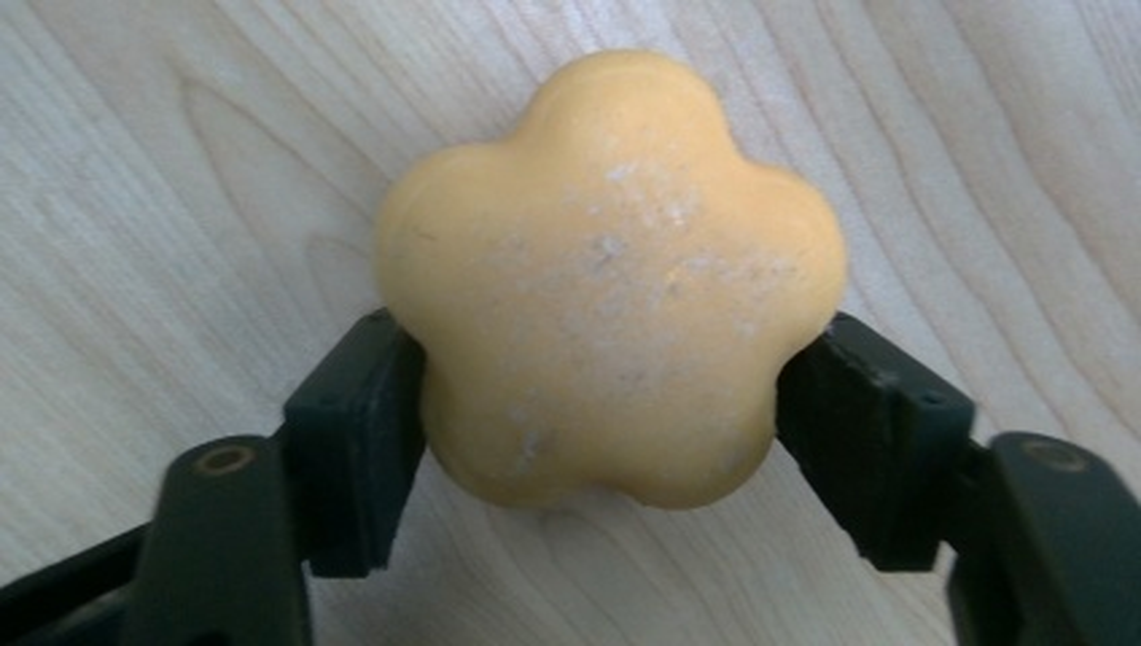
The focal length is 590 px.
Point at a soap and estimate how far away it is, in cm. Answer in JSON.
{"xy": [612, 275], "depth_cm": 6.7}
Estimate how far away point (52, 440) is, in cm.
10.6
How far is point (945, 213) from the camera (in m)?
0.111
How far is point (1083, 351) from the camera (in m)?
0.119
